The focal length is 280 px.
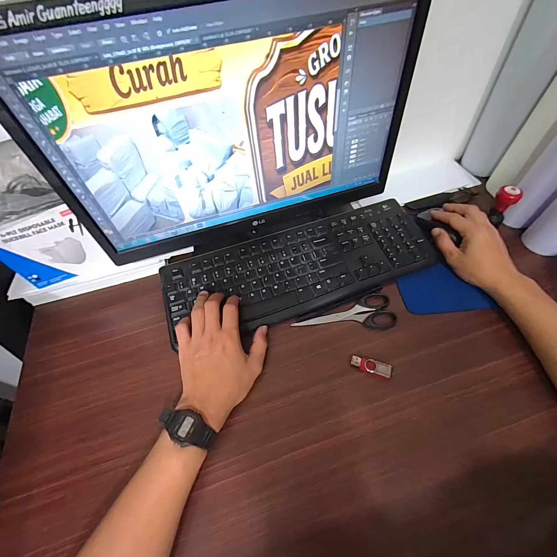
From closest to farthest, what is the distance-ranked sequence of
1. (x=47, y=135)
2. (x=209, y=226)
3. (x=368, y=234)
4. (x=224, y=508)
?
(x=47, y=135) < (x=224, y=508) < (x=209, y=226) < (x=368, y=234)

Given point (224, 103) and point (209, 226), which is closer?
point (224, 103)

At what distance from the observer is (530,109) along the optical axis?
470 millimetres

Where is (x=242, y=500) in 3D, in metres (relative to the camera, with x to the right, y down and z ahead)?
(-0.041, 0.249, 0.313)

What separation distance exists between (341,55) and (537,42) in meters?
0.36

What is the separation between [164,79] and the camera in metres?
0.27

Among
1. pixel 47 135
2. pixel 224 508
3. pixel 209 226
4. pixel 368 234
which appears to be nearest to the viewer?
pixel 47 135

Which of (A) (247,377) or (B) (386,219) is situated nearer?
(A) (247,377)

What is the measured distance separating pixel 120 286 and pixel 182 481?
13.03 inches

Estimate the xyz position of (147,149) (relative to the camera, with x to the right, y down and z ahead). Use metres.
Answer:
(-0.146, -0.143, 0.310)

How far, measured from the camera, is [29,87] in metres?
0.24

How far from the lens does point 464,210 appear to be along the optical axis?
459 mm

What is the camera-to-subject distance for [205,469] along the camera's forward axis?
0.32m

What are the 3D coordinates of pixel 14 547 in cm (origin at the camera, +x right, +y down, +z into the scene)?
(-27.6, 28.0, 29.0)

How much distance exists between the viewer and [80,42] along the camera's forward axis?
23.3 centimetres

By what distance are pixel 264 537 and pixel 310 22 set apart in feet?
1.76

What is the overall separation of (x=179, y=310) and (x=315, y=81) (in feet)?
1.14

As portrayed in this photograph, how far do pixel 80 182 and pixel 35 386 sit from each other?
0.924ft

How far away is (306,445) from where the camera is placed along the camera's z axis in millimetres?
339

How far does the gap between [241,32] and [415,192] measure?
0.51 m

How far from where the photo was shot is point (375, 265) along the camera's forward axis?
17.62 inches

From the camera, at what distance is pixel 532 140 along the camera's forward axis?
0.47m
